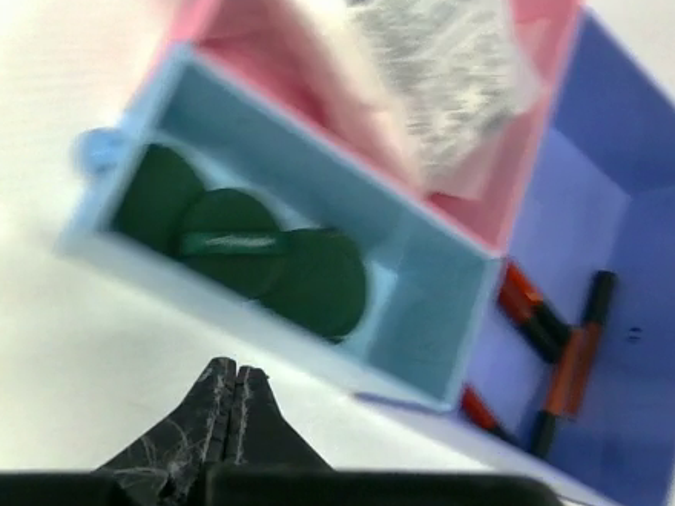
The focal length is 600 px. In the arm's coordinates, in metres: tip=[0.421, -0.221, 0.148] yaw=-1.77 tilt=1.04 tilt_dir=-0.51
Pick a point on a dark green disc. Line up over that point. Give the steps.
Dark green disc: at (166, 186)
Spot straight below the gripper: (112, 368)
Offset right in the picture ≈ 0.018 m
Offset up in the picture ≈ 0.080 m
Picture right, in the arm's axes = (cos(yaw), sin(yaw)) = (cos(-1.77), sin(-1.77)) = (-0.198, -0.980)
Picture up, in the arm's axes = (-sin(yaw), cos(yaw)) = (0.980, -0.198)
Move = offset right · picture right + offset up · picture up = 0.018 · (-0.198, -0.980) + 0.080 · (0.980, -0.198) = (0.075, -0.033) m
Goal = tip + move = (0.421, -0.221) + (0.075, -0.033) = (0.496, -0.254) m
Length of the move = √(0.075² + (-0.033)²) = 0.082 m
Already lined up (within 0.02 m)? 0.082 ≥ 0.02, so no
